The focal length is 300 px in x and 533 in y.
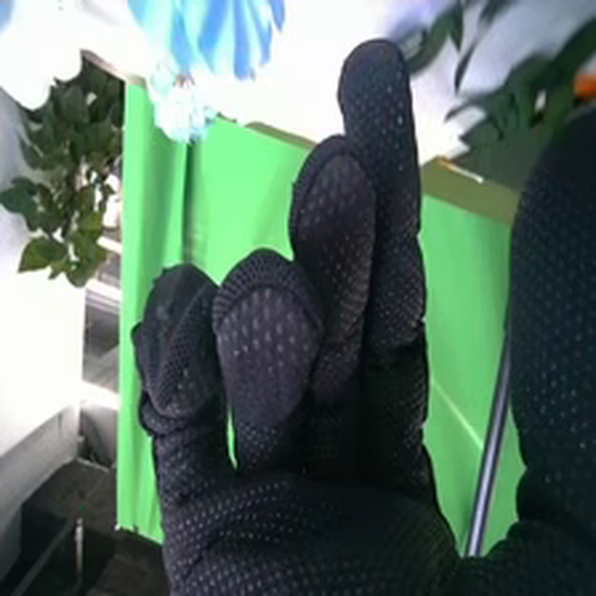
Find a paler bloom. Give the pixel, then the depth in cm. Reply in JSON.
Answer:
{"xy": [179, 107], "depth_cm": 19.2}

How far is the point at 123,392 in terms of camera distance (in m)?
1.30

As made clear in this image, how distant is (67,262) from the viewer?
272.2 centimetres

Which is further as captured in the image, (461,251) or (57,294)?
(57,294)

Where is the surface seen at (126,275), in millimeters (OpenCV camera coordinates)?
(-753, -51, 1289)

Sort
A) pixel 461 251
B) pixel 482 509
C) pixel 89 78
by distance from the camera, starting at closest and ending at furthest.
pixel 482 509 → pixel 461 251 → pixel 89 78

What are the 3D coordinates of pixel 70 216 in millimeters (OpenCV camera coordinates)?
(-2115, -410, 2733)

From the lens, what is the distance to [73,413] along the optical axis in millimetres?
3398

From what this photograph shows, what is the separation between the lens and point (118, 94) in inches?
113.16

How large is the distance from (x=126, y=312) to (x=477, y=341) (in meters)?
1.46

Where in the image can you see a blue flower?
(214, 30)

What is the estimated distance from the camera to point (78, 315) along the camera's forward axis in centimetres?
333.8

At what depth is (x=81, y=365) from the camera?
3494 mm

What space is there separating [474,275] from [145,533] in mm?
1494

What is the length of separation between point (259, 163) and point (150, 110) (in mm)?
472

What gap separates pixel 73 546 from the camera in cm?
261.3

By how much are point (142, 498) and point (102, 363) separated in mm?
3245

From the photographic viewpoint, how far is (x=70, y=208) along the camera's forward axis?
273.7 centimetres

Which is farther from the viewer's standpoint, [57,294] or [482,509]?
[57,294]
